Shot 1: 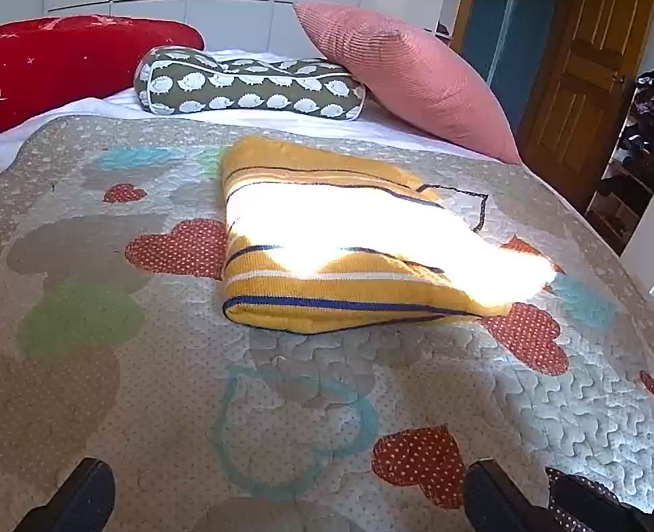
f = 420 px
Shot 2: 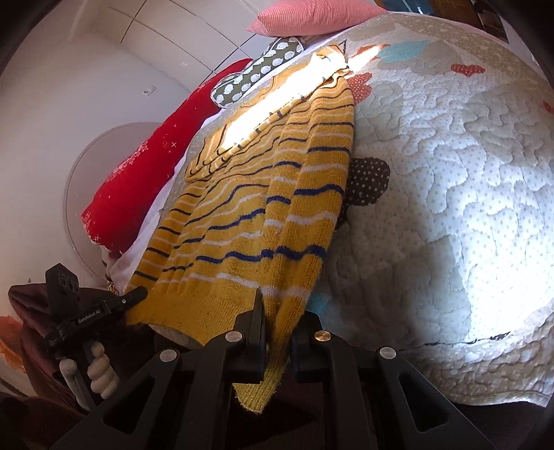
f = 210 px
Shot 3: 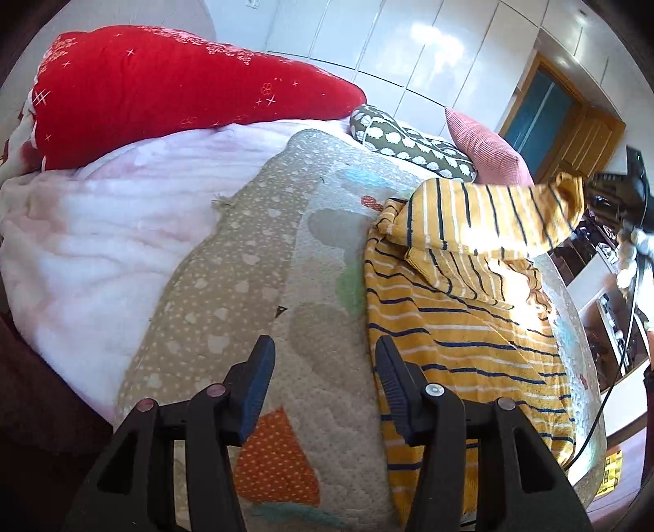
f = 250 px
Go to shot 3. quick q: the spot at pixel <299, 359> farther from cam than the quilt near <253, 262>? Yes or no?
No.
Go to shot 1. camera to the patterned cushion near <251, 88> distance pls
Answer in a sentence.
It's 66.4 centimeters away.
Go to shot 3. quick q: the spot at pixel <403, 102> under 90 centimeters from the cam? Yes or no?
No.
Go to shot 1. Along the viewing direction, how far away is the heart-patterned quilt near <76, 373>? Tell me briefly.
Depth: 21.2 centimeters.
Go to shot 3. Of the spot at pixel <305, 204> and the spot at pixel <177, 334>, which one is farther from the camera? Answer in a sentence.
The spot at pixel <305, 204> sits farther back.
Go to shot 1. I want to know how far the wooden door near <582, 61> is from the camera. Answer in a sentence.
Its depth is about 226.8 centimeters.
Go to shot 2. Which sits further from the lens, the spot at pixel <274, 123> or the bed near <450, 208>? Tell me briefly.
The spot at pixel <274, 123>, I'd say.
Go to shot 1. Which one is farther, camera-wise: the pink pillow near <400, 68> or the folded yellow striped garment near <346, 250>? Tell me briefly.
The pink pillow, by depth.
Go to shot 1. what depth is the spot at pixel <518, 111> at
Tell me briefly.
Maybe 307.0 centimeters.
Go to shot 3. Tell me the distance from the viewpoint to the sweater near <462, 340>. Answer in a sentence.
The sweater near <462, 340> sits about 24.3 centimeters away.
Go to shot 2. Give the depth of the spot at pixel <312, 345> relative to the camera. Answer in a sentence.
It's roughly 7.7 centimeters from the lens.
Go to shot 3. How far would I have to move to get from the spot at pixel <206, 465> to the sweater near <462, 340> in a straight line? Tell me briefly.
approx 27.0 centimeters
